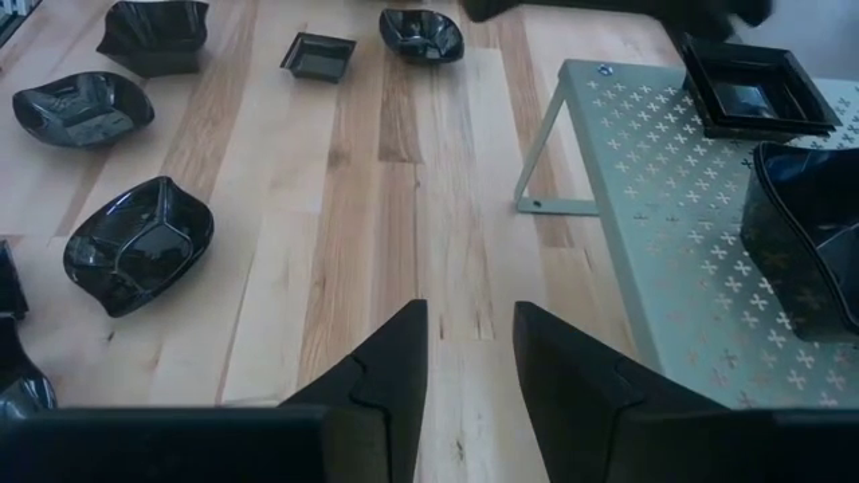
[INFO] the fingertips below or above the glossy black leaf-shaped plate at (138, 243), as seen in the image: below
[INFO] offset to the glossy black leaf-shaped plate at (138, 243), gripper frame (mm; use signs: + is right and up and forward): -220, -52, 196
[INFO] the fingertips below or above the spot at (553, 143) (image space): below
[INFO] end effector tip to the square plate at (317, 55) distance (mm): 415
